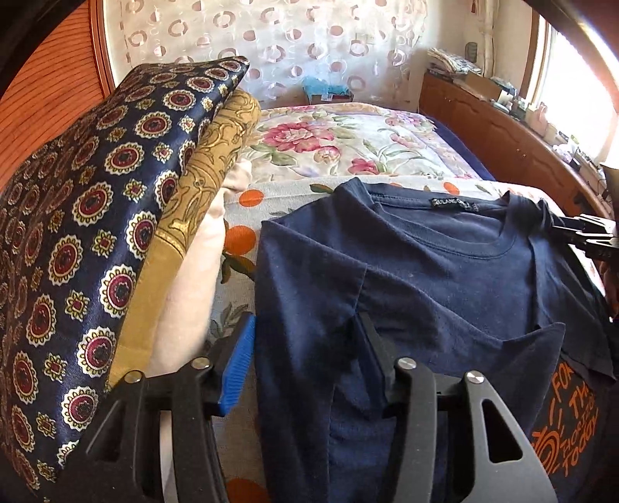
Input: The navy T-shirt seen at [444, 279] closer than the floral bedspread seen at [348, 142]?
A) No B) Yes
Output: B)
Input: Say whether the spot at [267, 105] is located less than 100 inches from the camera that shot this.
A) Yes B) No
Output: A)
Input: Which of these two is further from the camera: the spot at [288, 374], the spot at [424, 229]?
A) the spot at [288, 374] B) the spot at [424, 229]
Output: B)
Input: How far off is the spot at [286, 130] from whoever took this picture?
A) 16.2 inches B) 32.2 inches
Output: B)
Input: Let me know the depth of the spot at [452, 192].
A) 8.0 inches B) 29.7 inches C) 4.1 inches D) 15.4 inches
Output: A)
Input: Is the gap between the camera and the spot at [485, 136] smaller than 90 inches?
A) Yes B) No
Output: A)
